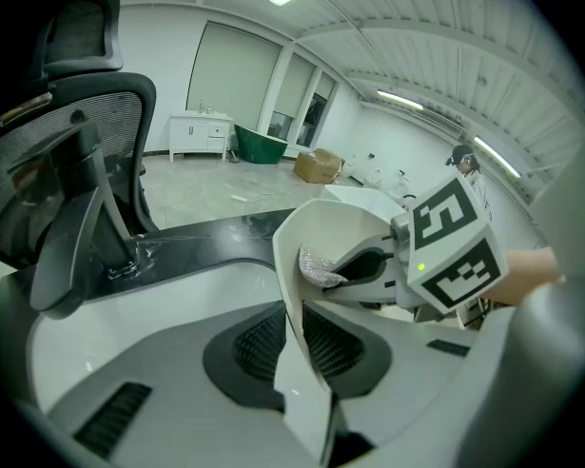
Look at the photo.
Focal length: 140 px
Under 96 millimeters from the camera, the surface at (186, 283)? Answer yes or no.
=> no
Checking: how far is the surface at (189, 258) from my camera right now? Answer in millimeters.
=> Somewhere near 183 millimeters.
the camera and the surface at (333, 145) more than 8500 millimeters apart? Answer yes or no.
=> no
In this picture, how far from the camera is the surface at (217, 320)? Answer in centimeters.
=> Close to 6.9 centimeters.
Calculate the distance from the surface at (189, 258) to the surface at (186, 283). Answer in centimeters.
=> Somewhere around 3.7 centimeters.
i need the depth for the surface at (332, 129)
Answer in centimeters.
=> 358.9 centimeters.
